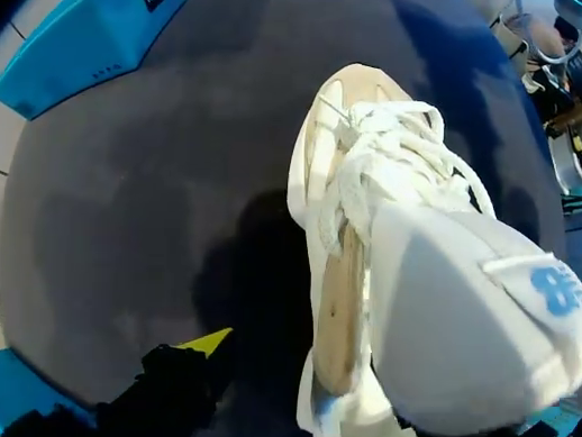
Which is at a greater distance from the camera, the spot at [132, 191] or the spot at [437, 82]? the spot at [437, 82]
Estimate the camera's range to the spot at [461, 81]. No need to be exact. 215 mm
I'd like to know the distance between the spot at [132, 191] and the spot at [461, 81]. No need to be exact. 396 mm
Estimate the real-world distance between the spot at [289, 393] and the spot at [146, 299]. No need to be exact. 136 mm
